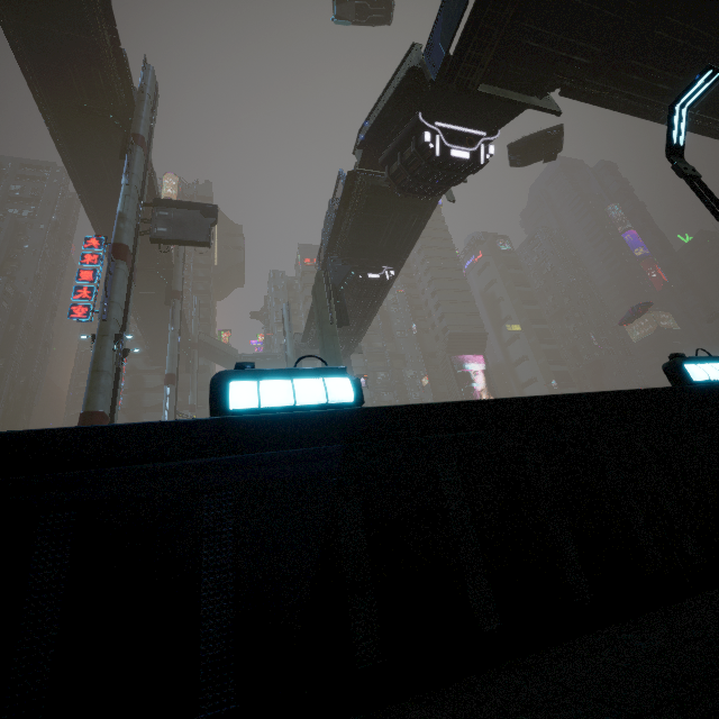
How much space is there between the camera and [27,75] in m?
22.5

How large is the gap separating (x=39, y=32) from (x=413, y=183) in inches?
920

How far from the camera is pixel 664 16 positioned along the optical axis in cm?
1151

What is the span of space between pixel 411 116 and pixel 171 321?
28175 mm

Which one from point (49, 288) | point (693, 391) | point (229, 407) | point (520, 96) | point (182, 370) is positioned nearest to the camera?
point (229, 407)

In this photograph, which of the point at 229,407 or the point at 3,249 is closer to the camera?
the point at 229,407

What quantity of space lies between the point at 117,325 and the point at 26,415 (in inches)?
2297

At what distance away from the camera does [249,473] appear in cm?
261

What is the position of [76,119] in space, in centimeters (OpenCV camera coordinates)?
(-1918, -1628, 2441)

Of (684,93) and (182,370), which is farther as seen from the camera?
(182,370)

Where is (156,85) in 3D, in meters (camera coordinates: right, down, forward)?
(-14.81, -19.97, 26.25)

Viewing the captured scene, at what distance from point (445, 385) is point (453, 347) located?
25.6ft

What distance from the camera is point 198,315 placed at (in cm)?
5184

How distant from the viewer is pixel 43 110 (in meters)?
24.3

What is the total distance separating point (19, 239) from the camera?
61750 mm

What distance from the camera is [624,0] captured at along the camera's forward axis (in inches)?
431

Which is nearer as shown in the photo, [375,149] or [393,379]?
[375,149]

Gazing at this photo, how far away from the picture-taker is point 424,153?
47.3 ft

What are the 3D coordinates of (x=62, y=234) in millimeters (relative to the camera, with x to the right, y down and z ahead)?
(-58531, -24674, 70812)

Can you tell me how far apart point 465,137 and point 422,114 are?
2.17 metres

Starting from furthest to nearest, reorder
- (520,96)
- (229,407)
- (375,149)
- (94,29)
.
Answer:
1. (94,29)
2. (375,149)
3. (520,96)
4. (229,407)

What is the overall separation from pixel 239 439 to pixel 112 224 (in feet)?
125

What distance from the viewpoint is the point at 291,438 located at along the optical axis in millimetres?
2967
